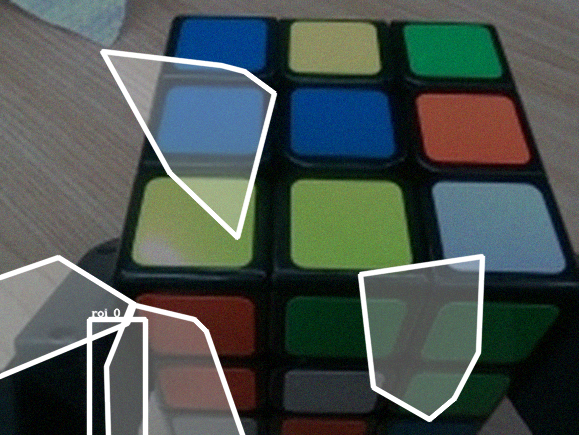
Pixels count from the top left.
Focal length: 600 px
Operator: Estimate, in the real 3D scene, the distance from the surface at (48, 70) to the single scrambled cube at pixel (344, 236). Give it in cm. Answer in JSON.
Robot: {"value_cm": 15.5}
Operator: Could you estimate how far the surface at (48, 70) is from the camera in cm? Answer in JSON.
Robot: {"value_cm": 19.2}
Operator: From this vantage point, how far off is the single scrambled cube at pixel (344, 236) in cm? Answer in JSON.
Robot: {"value_cm": 7.2}
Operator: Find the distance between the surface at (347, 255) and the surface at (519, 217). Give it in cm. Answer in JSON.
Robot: {"value_cm": 2.3}
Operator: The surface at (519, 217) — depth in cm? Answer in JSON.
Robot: {"value_cm": 7.5}
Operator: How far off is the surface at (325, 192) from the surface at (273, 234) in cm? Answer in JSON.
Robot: {"value_cm": 0.9}
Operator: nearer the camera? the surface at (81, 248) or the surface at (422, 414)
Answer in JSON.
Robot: {"value": "surface at (422, 414)"}
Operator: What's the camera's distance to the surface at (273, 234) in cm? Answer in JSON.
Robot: {"value_cm": 7.3}
